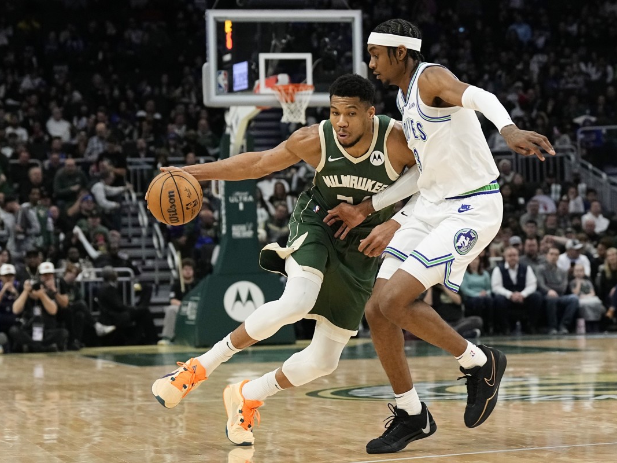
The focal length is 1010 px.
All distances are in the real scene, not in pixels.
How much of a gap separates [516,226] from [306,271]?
1156 cm

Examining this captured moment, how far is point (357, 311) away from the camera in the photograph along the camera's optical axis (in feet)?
17.2

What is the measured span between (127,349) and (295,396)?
6.12m

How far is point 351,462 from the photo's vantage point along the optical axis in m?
4.40

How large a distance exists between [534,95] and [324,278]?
16.6 meters

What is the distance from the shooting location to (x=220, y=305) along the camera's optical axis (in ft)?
40.6

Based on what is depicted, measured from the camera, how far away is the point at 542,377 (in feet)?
26.9

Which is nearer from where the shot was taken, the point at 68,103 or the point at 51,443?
the point at 51,443

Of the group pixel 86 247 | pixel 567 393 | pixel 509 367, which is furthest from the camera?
pixel 86 247

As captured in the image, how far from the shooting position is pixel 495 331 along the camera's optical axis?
14151 mm

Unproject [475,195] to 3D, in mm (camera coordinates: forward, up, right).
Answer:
(4884, 175, 805)

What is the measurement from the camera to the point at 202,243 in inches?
580

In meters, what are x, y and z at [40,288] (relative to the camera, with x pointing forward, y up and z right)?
(12.61, -0.71, -3.34)

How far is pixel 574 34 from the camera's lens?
23.2 metres

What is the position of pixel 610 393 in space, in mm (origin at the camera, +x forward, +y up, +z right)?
(6878, -1101, 2061)

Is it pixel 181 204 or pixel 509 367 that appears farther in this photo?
pixel 509 367

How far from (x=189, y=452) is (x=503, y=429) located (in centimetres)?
166

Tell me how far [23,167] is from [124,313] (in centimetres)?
396

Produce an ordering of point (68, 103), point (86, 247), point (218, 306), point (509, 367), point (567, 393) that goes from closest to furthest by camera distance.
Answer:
point (567, 393) → point (509, 367) → point (218, 306) → point (86, 247) → point (68, 103)

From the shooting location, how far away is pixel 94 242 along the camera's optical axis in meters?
14.8

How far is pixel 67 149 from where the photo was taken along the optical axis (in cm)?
1735

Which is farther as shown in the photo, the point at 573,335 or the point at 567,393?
the point at 573,335

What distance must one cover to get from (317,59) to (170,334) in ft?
14.0
